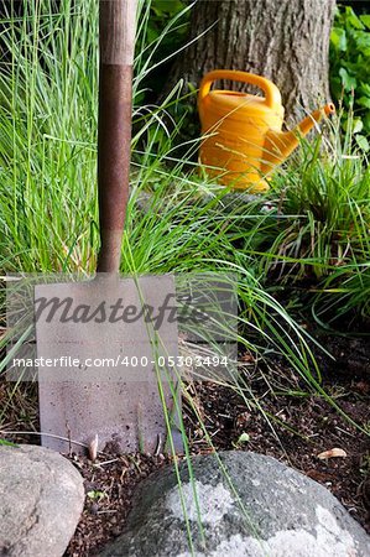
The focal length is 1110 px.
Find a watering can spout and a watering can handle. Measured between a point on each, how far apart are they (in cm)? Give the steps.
Watering can spout: pixel (290, 138), depth ≈ 269.2 cm
Watering can handle: pixel (244, 78), depth ≈ 277.1 cm
Offset in the image plane ≈ 19.1 cm
Depth offset = 277.1 − 269.2 = 7.9 cm
Straight-line distance = √(offset in the image plane² + depth offset²) = √(19.1² + 7.9²) = 20.7 cm
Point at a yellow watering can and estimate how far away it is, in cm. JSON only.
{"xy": [246, 130], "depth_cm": 276.3}
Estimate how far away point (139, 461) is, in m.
1.974
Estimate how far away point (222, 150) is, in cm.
277.5
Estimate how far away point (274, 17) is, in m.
2.949
